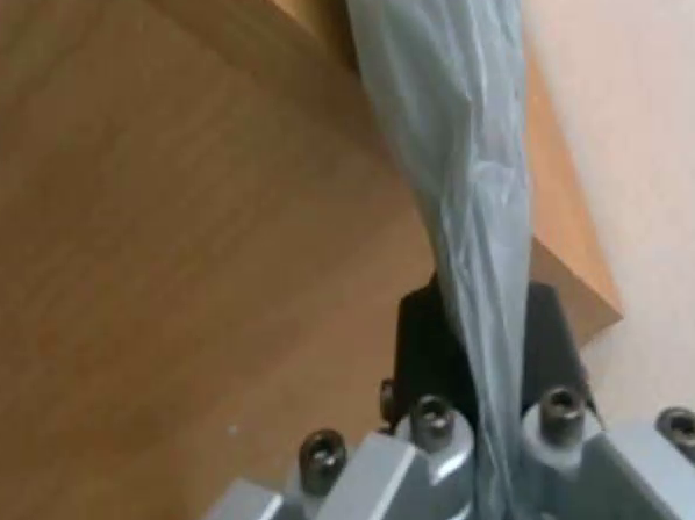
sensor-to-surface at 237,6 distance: 10.0 cm
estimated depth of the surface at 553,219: 25.6 cm
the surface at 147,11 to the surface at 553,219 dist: 20.4 cm
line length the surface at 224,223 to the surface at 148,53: 4.6 cm
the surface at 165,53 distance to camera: 10.5 cm
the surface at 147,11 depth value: 10.0 cm
